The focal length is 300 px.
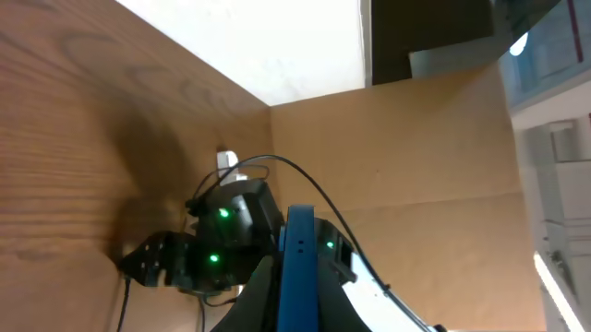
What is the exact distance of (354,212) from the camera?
1002 millimetres

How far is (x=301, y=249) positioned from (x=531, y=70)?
3693 millimetres

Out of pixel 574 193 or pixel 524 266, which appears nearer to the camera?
pixel 524 266

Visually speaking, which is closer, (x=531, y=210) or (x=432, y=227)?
(x=432, y=227)

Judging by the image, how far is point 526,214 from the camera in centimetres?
85.5

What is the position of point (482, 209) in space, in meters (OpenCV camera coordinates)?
(0.553, 0.129, 0.890)

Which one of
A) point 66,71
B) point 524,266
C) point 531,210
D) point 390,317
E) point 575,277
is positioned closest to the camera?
point 390,317

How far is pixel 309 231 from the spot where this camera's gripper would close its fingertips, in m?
0.016

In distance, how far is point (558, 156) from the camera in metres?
2.668

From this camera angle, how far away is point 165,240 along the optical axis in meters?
0.368

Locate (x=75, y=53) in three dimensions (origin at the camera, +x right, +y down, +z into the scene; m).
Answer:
(-0.284, -0.144, 0.380)

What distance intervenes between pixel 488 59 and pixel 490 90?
0.317 feet

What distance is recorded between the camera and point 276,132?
111.1 centimetres

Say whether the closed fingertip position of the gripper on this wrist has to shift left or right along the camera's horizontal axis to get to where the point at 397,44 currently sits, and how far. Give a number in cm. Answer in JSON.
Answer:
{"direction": "right", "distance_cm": 27.2}

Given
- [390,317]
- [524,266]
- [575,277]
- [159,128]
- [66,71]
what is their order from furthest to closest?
[575,277] → [524,266] → [159,128] → [66,71] → [390,317]

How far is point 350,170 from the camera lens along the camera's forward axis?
1.015 metres

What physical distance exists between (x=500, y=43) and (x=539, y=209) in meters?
2.677

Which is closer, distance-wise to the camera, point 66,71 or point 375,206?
point 66,71

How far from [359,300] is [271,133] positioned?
33.43 inches

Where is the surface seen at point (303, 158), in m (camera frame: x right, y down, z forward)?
(0.021, -0.030, 1.068)

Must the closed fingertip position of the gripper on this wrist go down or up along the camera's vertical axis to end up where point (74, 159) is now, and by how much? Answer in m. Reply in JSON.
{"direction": "up", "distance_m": 0.043}

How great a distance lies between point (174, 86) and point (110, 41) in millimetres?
149

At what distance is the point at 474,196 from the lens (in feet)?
2.948

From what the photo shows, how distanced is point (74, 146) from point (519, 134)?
3.624 m

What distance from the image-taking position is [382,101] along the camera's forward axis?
997 millimetres

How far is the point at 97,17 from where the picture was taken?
421 millimetres

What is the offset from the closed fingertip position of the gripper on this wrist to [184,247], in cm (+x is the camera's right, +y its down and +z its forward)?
(-13.8, 6.6, 27.2)
